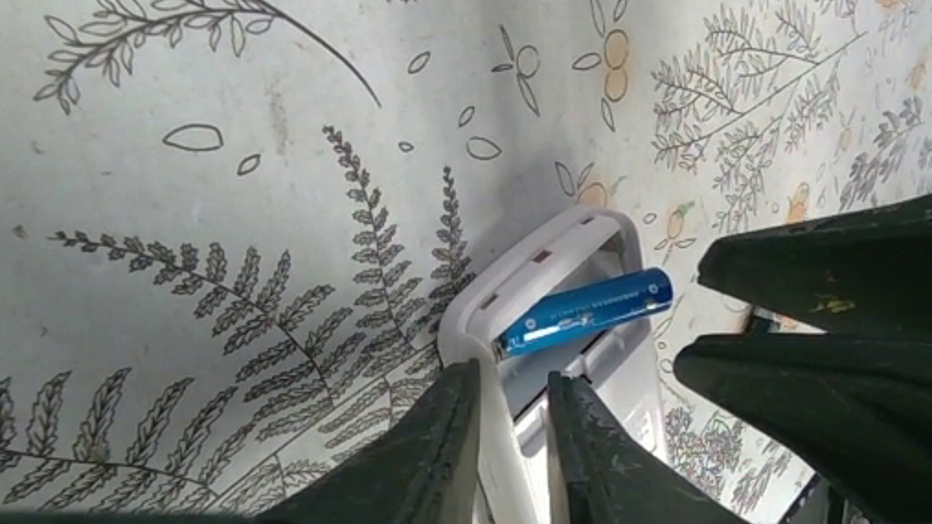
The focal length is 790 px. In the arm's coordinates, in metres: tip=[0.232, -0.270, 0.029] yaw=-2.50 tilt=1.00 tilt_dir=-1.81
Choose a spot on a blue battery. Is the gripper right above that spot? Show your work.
Blue battery: at (587, 309)
Going straight down, the gripper lands at: (492, 385)
Gap right in the picture ~ 0.023 m
Gap up in the picture ~ 0.011 m
Picture right, in the arm's axes = (cos(yaw), sin(yaw)) = (cos(-2.50), sin(-2.50)) = (-0.801, -0.598)
Picture up, in the arm's axes = (-sin(yaw), cos(yaw)) = (0.598, -0.801)
Move = gap right * picture right + gap up * picture up = 0.023 * (-0.801, -0.598) + 0.011 * (0.598, -0.801) = (-0.012, -0.023) m
Target = tip + move = (0.232, -0.270) + (-0.012, -0.023) = (0.220, -0.293) m
Length of the move = sqrt((-0.012)**2 + (-0.023)**2) = 0.026 m
Lined up (within 0.02 m)? 0.026 >= 0.02, so no
